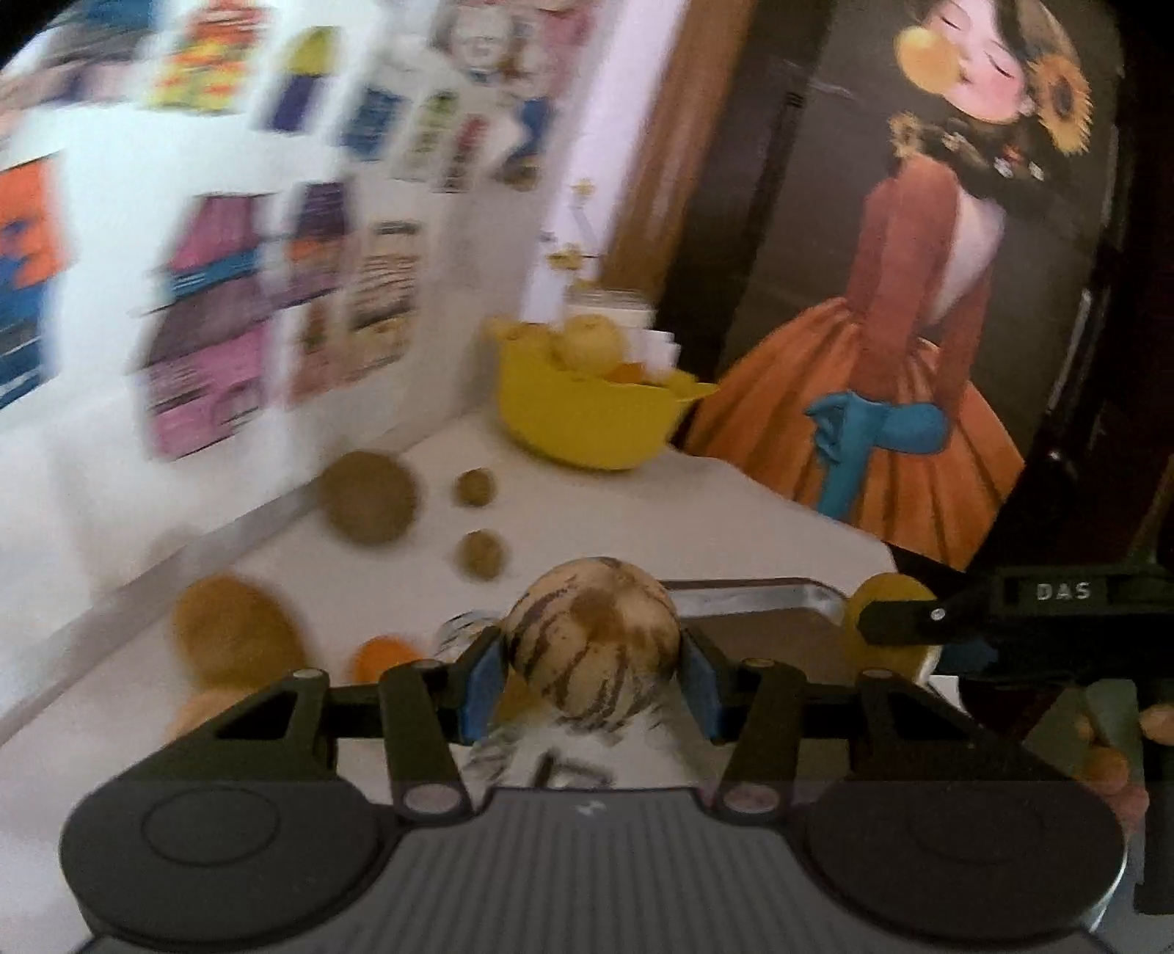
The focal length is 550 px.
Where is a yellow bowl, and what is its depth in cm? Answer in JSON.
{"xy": [577, 419], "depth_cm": 44.5}
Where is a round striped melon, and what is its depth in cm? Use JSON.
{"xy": [593, 637], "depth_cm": 12.9}
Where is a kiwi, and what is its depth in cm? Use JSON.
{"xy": [368, 498], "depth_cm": 29.0}
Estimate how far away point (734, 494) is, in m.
0.564
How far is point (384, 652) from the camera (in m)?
0.206
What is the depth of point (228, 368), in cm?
19.7
